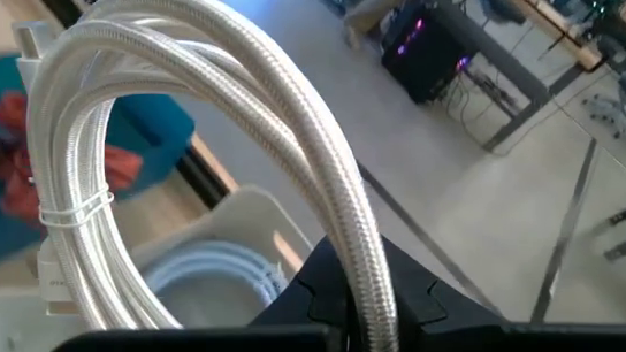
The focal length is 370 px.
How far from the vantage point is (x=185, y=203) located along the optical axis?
1.135 feet

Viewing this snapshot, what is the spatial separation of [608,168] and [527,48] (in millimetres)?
1856

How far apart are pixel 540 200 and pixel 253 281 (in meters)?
2.824

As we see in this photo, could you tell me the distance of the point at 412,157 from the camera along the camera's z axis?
2.182 metres

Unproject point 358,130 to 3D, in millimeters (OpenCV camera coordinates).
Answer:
(257, -256, 2105)

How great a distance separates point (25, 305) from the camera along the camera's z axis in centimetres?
20.5

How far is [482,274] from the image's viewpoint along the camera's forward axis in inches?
70.95

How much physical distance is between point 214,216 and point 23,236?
0.405 ft

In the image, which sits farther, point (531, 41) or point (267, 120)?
point (531, 41)

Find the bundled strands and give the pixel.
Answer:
(353,228)

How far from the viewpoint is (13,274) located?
0.256 meters

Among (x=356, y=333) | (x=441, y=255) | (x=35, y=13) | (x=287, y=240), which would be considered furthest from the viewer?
(x=441, y=255)

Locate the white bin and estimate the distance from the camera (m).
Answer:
(219, 276), 0.286 m

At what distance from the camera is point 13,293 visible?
19.2 cm

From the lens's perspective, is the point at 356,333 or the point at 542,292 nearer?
the point at 356,333

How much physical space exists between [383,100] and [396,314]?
248.1 centimetres

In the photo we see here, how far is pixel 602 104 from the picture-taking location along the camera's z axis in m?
4.239

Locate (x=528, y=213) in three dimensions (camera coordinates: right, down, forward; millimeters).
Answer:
(1410, 245, 2378)

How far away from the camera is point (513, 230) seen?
2.175 m
